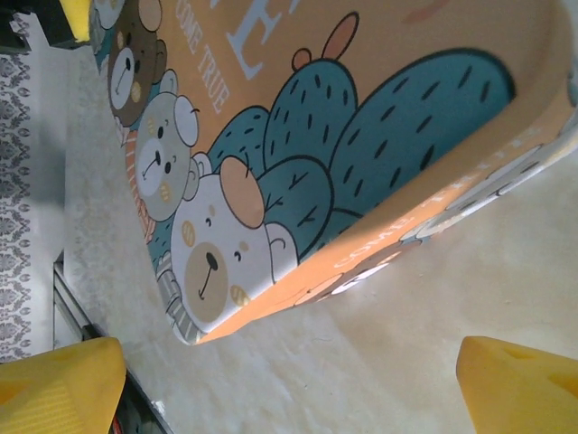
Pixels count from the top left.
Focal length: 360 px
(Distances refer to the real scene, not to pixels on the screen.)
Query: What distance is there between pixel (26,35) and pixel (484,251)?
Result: Just about 673mm.
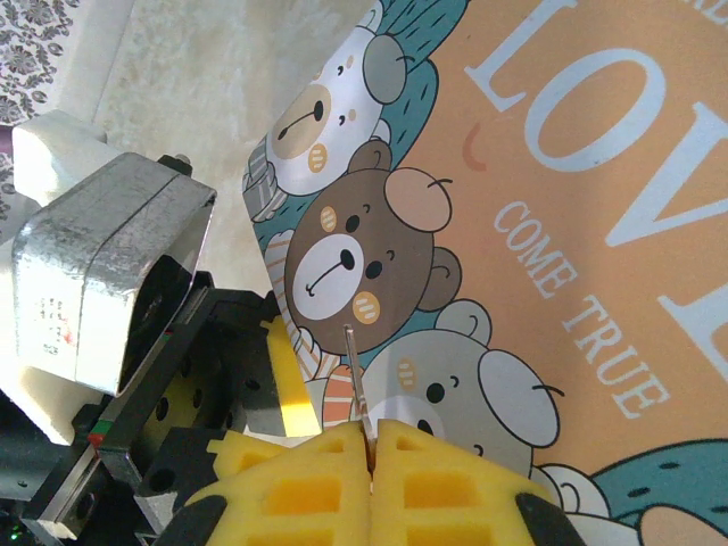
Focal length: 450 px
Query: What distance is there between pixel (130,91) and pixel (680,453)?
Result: Just about 533mm.
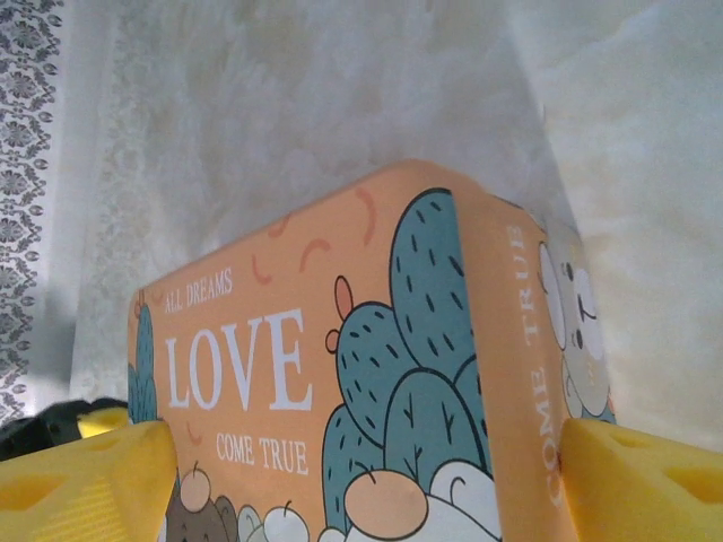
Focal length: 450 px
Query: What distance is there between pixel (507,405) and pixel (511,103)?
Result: Just about 112mm.
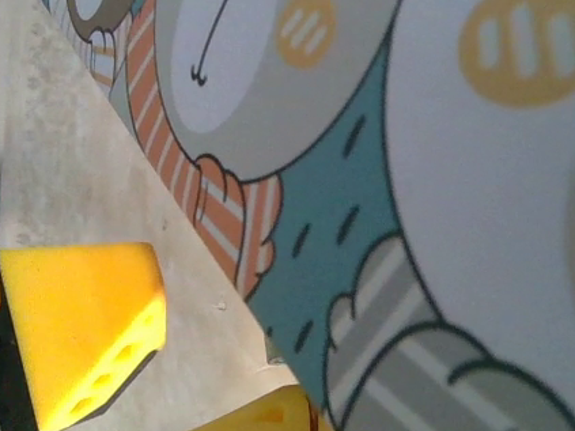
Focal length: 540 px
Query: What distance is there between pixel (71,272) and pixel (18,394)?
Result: Just about 43mm.
